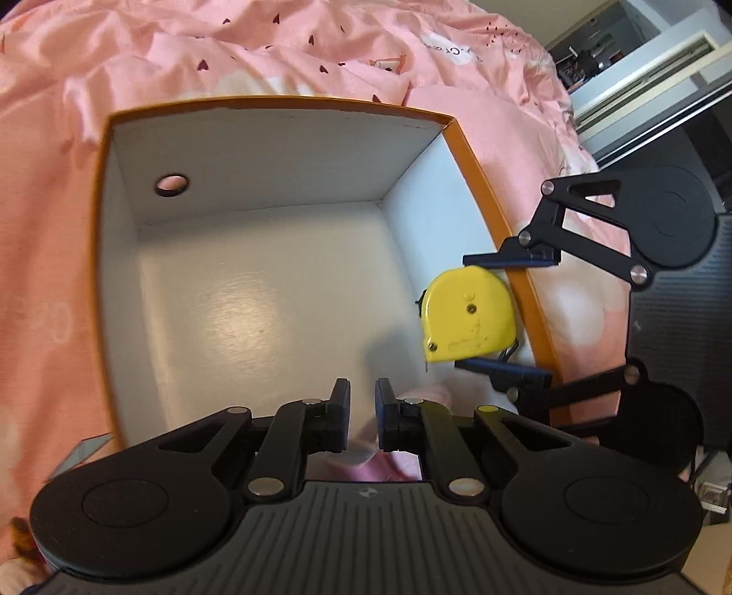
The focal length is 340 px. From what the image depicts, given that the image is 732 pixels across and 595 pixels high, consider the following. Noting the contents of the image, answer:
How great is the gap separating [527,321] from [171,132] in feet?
0.796

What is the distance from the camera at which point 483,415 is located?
8.9 cm

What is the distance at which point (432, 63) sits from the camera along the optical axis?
1.445ft

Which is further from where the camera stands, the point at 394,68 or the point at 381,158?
the point at 394,68

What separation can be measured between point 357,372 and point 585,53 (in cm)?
500.1

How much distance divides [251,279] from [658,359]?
0.254 meters

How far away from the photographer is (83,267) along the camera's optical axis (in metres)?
0.158

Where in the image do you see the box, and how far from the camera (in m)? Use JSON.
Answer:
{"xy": [481, 184], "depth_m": 0.213}

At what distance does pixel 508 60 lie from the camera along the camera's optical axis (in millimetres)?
642

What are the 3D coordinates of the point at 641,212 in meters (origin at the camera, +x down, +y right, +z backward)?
(-0.043, 0.125, -0.114)

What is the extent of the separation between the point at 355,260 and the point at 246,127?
0.144 m

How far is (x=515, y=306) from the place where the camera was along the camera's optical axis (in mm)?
212

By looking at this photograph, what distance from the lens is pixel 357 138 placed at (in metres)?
0.214

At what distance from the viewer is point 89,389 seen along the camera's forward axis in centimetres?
14.7

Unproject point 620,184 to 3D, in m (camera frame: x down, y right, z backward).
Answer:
(-0.059, 0.123, -0.125)

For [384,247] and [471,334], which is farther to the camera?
[384,247]

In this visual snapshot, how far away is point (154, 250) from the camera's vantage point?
0.211m

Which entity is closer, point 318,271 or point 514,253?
point 514,253
